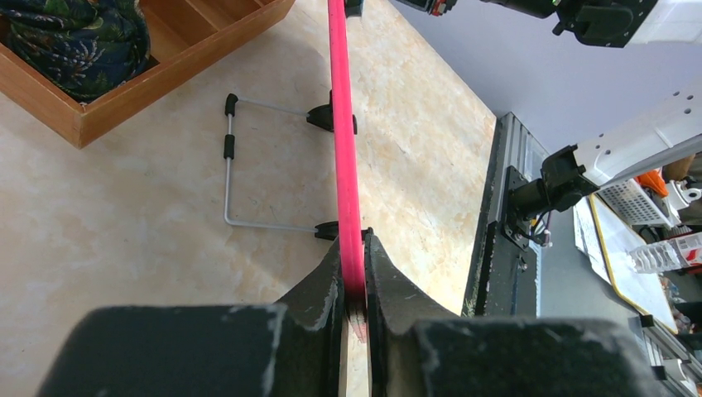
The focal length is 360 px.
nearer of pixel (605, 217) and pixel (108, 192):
pixel (108, 192)
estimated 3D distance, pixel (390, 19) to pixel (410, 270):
0.527 m
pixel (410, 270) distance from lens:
0.460 m
